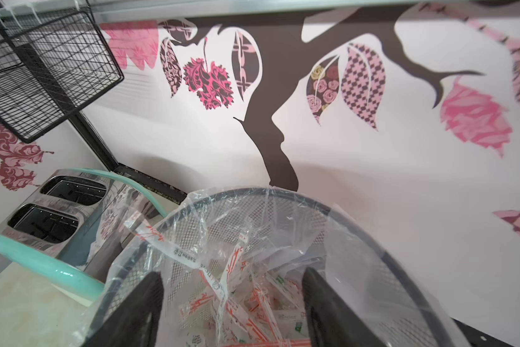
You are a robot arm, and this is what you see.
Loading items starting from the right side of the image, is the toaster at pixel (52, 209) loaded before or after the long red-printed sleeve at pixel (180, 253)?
after
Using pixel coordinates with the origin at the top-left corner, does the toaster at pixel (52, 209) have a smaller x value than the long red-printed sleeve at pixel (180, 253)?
yes
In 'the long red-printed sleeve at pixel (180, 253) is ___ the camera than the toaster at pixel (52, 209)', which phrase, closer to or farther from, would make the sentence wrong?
farther from
